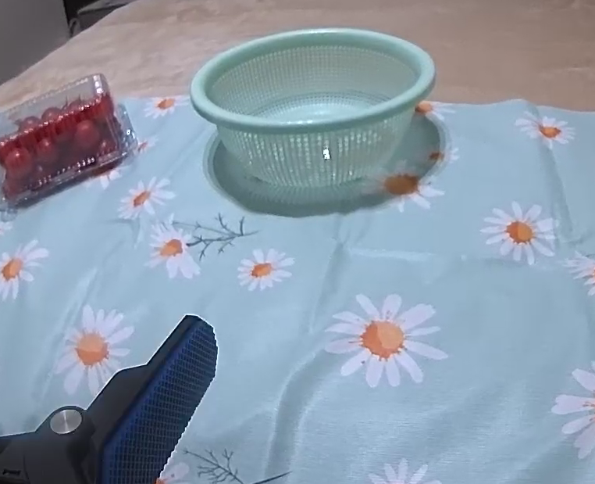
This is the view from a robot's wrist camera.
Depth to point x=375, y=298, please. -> about 0.288 m
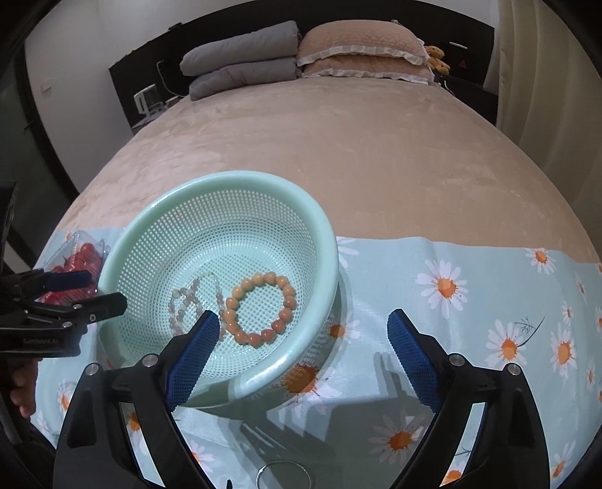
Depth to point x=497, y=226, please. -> about 0.230 m
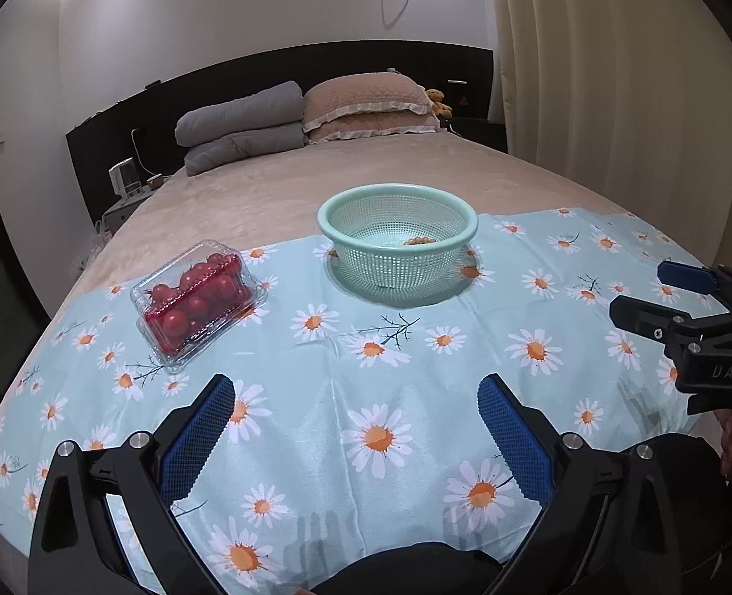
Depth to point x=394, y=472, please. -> about 0.204 m
